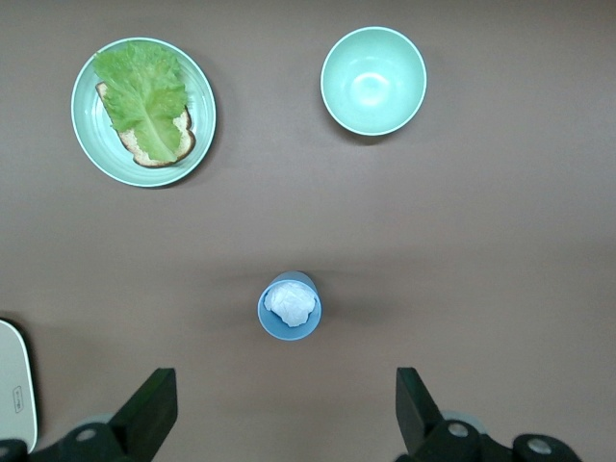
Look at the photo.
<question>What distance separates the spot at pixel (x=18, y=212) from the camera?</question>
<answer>55.1 centimeters</answer>
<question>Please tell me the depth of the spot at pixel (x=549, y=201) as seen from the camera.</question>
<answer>54.3 centimeters</answer>
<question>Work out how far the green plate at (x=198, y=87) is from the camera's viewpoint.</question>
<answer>51.8 centimeters</answer>
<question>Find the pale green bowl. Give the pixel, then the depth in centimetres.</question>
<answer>(x=373, y=80), 51.3 centimeters</answer>
